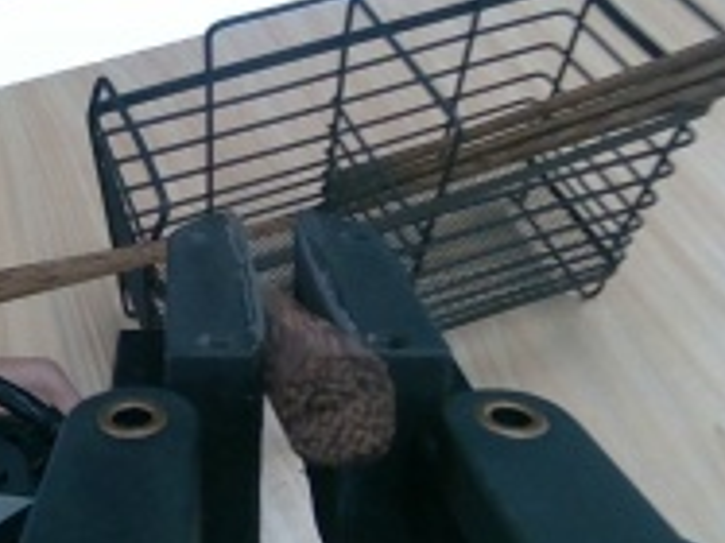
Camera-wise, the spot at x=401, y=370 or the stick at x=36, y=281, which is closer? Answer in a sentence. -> The spot at x=401, y=370 is nearer.
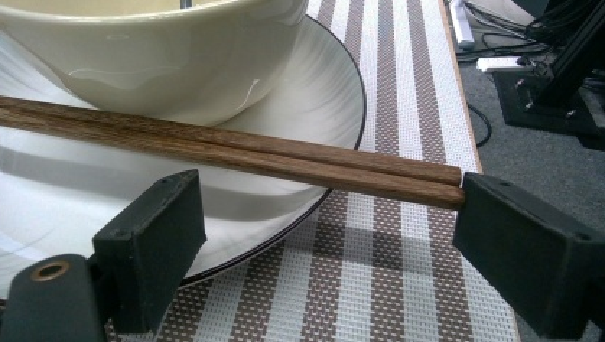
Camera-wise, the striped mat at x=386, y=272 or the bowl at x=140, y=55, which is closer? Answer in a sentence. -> The bowl is nearer.
